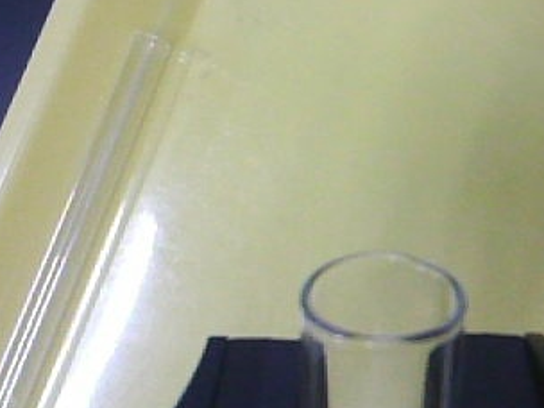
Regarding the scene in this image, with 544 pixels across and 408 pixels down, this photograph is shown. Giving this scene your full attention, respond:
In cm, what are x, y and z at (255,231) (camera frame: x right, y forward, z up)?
(-0.6, 30.1, -0.9)

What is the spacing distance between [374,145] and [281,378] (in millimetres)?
192

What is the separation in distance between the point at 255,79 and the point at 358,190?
0.060 meters

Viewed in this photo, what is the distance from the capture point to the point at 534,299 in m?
0.252

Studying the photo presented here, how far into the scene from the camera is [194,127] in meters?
0.323

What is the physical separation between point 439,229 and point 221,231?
0.256ft

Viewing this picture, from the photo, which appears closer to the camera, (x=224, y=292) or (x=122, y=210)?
(x=224, y=292)

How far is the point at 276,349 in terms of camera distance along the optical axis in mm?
108

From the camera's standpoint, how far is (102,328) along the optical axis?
0.319 m

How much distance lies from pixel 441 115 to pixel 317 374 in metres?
0.189

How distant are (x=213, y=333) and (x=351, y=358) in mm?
189

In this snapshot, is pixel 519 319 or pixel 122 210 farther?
pixel 122 210

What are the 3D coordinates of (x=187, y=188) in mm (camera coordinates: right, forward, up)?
(-30, 318, 6)

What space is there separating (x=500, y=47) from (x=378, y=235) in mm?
71

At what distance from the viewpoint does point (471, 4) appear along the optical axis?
28.0 cm

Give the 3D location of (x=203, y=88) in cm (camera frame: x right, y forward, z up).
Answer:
(-2.5, 32.5, 4.2)

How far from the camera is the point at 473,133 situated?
0.272m

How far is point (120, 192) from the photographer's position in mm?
329

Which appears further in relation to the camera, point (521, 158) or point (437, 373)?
point (521, 158)

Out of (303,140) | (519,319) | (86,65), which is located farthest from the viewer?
(86,65)

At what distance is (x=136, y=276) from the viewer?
318mm

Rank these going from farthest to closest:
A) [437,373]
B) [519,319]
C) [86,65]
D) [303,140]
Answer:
[86,65] > [303,140] > [519,319] > [437,373]

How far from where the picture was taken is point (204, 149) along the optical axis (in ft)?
1.045
